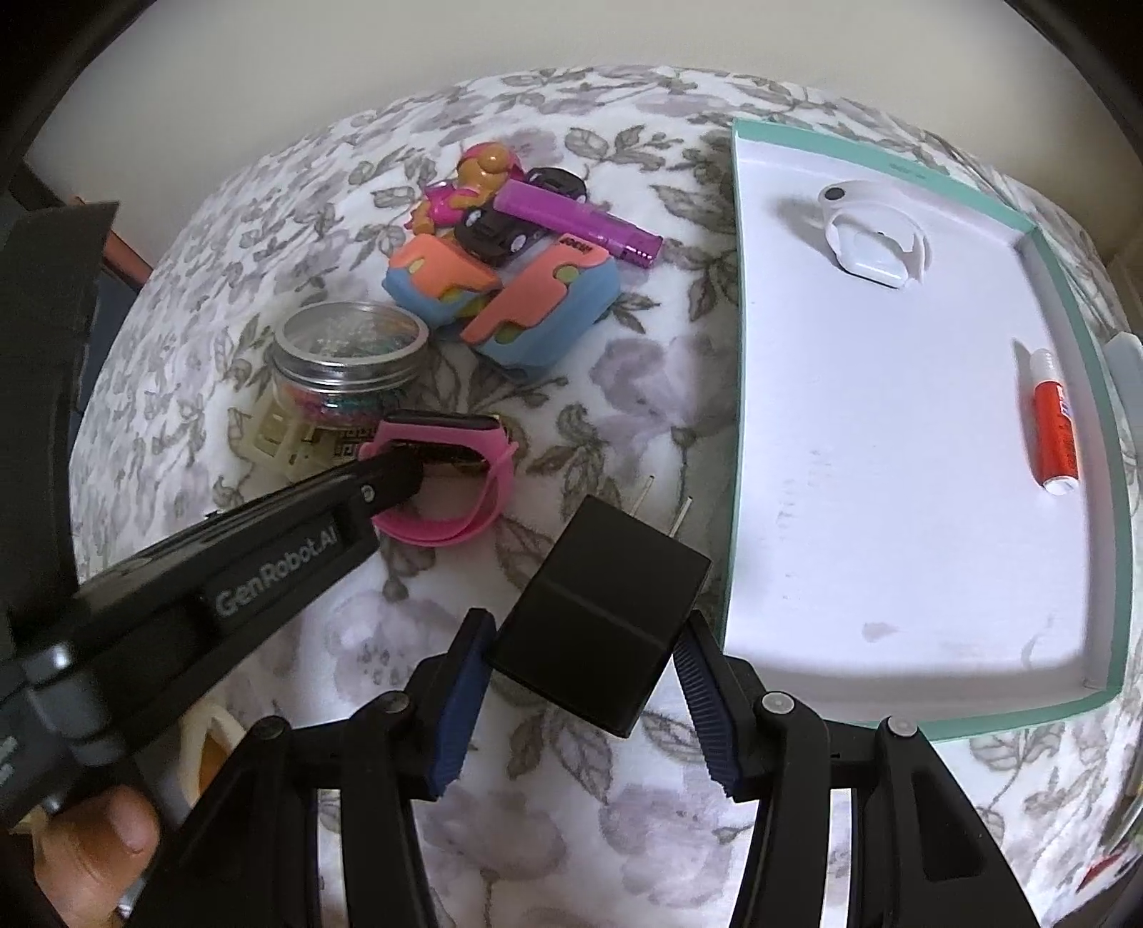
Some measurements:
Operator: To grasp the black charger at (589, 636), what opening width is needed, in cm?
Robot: Approx. 3.8 cm
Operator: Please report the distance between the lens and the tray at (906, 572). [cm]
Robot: Approx. 13.0 cm
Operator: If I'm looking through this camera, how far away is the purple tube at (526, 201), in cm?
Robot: Approx. 16.8 cm
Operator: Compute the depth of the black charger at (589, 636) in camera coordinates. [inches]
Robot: Approx. 4.0 in
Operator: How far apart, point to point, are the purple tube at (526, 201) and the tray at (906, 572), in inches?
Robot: Approx. 8.8 in
